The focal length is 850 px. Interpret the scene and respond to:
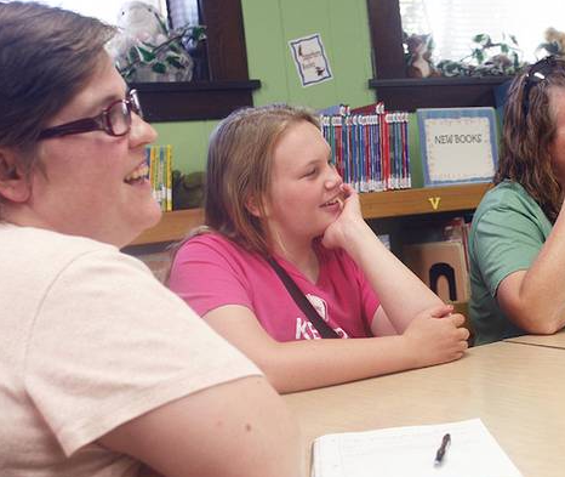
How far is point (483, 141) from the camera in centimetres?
305

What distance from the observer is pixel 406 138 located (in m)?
2.86

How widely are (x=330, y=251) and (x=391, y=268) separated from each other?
225 millimetres

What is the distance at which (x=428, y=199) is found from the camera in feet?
9.09

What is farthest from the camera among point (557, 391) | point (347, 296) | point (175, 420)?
point (347, 296)

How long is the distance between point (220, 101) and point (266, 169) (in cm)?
124

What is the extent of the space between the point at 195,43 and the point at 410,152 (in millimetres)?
872

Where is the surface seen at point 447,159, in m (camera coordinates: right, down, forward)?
(0.58, -0.27, 2.96)

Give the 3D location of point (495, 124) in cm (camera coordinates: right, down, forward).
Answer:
(78, -41, 311)

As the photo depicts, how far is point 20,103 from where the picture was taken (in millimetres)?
901

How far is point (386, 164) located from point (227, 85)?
1.96ft

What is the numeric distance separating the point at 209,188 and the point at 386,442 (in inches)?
35.7

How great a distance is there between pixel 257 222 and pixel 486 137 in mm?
1567

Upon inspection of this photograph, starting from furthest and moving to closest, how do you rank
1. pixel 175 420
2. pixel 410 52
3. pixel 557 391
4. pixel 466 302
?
pixel 410 52 > pixel 466 302 > pixel 557 391 > pixel 175 420

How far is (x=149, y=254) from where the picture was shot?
2.46 m

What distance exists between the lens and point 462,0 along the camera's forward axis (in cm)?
351

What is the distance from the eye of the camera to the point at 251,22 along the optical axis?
9.80ft

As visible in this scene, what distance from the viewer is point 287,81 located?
3033 mm

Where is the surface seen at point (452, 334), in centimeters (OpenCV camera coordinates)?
(30, 17, 149)

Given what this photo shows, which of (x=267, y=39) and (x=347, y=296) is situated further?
(x=267, y=39)

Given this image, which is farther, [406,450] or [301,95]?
[301,95]

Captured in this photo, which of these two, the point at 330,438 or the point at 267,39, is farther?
the point at 267,39

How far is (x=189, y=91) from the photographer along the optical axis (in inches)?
112
